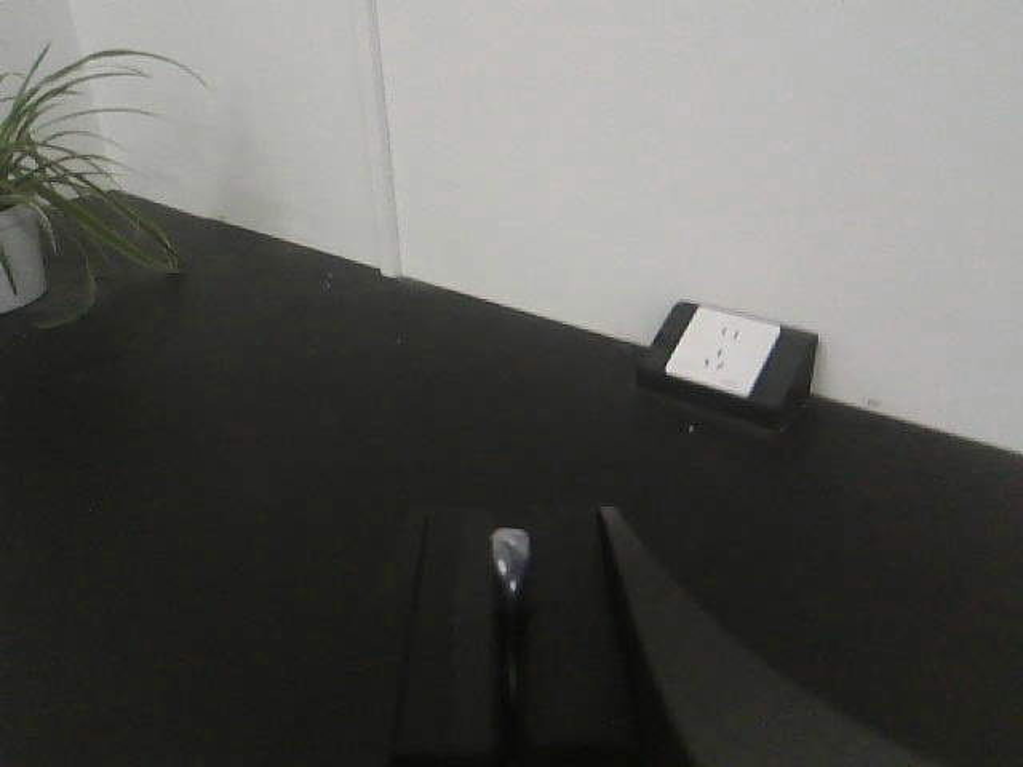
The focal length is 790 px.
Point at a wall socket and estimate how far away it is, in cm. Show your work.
Pixel: (723, 350)
Endpoints: (681, 336), (764, 362)
Span in the image = √((764 − 681)² + (362 − 336)²) = 87 px
Actual span ≈ 8.4 cm
Depth = focal length × actual span / span in the image = 790 × 8.4 / 87 = 76.3 cm
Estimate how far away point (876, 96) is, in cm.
64.6
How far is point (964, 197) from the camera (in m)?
0.64
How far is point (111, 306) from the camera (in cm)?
102.1
